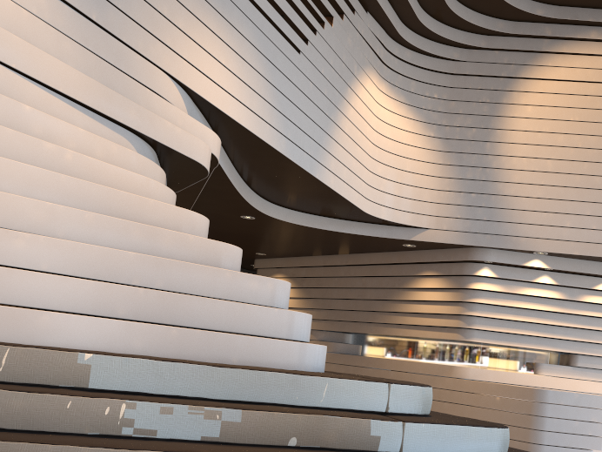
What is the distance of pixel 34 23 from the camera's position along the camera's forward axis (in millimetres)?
4398

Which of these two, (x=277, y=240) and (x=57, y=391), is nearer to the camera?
(x=57, y=391)

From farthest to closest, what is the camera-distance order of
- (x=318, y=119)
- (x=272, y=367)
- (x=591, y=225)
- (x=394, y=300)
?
(x=394, y=300), (x=591, y=225), (x=318, y=119), (x=272, y=367)

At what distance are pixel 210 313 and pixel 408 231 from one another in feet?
21.6

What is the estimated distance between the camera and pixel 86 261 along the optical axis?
385 cm

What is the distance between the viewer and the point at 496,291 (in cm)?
1062

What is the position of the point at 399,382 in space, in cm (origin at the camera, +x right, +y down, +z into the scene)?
(55, 87, 418)

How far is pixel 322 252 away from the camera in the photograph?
12.8m

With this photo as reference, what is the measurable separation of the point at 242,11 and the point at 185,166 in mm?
1501

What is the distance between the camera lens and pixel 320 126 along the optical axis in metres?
8.30

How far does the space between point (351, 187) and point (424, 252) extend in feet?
7.59

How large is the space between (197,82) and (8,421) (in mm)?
3442

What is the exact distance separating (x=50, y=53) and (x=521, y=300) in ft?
25.8

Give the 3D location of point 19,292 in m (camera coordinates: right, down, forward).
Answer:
(-1.32, 0.31, 3.61)

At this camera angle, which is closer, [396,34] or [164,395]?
[164,395]

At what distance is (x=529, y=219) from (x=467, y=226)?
0.81 meters

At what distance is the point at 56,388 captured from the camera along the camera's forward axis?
11.1 feet

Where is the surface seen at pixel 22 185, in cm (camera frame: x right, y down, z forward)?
(-138, -20, 389)

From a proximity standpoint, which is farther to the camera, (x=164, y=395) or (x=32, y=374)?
(x=164, y=395)

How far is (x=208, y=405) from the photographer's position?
3478 millimetres

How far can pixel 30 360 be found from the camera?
337 centimetres

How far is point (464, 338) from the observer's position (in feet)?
35.4

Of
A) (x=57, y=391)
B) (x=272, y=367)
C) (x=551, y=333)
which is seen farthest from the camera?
(x=551, y=333)
